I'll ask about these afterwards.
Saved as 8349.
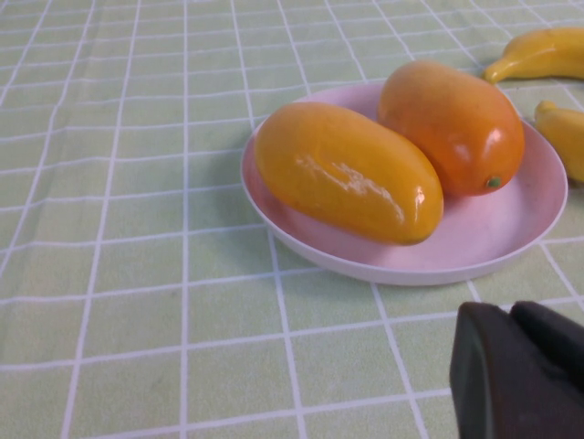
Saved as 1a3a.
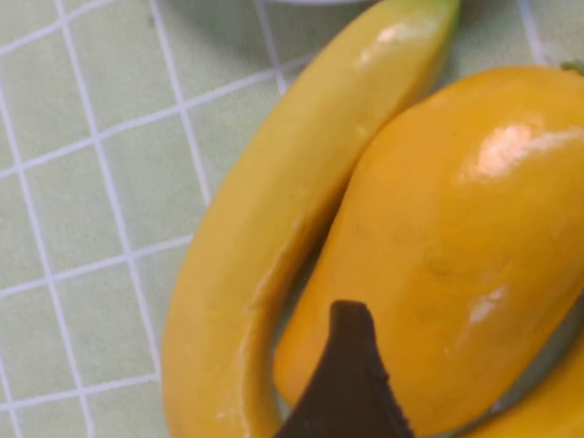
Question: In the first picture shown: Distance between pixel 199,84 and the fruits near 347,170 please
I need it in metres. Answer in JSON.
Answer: {"value_m": 0.217}

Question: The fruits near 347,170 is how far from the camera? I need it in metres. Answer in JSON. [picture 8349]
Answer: {"value_m": 0.267}

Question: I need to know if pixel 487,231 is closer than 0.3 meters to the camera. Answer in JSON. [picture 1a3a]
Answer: {"value": true}

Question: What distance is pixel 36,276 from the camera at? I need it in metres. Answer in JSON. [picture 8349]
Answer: {"value_m": 0.290}

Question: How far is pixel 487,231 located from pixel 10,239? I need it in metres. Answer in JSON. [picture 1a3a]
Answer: {"value_m": 0.230}

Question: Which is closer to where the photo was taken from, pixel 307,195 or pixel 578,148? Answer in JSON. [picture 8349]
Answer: {"value": "pixel 307,195"}

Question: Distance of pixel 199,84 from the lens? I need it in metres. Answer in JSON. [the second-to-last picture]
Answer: {"value_m": 0.440}

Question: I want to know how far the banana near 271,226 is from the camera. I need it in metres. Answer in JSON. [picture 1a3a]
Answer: {"value_m": 0.196}

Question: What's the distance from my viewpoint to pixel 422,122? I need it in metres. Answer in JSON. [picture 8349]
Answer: {"value_m": 0.299}

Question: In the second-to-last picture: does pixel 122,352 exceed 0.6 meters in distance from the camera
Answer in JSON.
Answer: {"value": false}

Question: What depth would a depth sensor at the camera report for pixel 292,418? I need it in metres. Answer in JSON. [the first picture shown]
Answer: {"value_m": 0.227}

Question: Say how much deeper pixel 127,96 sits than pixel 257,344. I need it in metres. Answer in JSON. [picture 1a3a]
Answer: {"value_m": 0.044}

